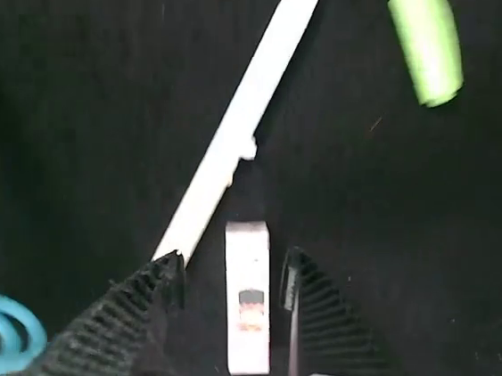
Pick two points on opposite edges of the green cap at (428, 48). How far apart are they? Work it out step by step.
True span: about 2.0 cm
Edge pixels: (404, 56), (459, 38)
Span in pixels = sqrt((459 - 404)^2 + (56 - 38)^2) = 58 px
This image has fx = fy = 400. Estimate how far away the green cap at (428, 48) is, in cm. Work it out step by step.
Distance = focal length * true span / span in pixels = 400 * 2.0 / 58 = 13.8 cm
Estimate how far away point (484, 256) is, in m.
0.162
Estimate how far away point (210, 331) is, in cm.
17.7
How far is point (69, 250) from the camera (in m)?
0.173
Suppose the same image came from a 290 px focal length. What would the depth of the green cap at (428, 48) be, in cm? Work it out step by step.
Distance = focal length * true span / span in pixels = 290 * 2.0 / 58 = 10.0 cm
